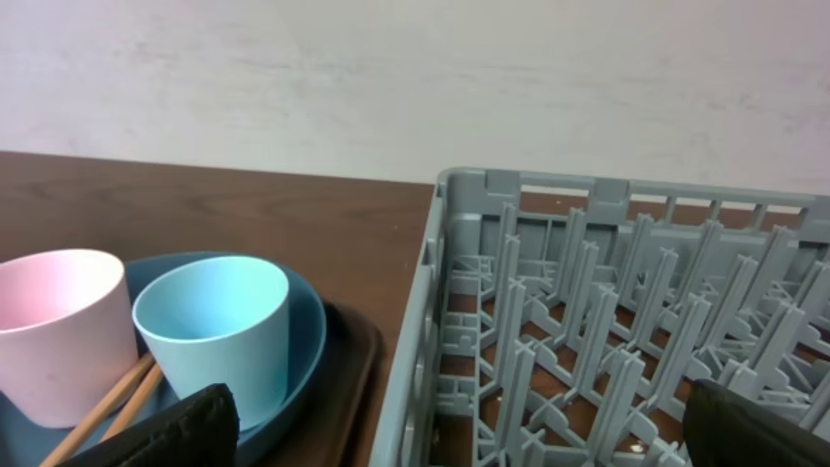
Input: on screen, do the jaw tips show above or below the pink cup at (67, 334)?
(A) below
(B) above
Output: (A)
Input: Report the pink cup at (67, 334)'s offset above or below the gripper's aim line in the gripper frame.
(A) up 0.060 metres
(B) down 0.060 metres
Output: (B)
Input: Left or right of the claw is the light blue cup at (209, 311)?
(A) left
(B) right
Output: (A)
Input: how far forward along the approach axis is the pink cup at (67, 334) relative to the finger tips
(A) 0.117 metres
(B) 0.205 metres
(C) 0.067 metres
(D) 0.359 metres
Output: (A)
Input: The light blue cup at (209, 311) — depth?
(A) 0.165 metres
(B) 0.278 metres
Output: (B)
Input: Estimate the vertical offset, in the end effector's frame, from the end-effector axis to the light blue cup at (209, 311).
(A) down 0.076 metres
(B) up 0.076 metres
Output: (A)
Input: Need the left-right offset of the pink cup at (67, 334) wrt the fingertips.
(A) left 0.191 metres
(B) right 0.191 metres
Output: (A)
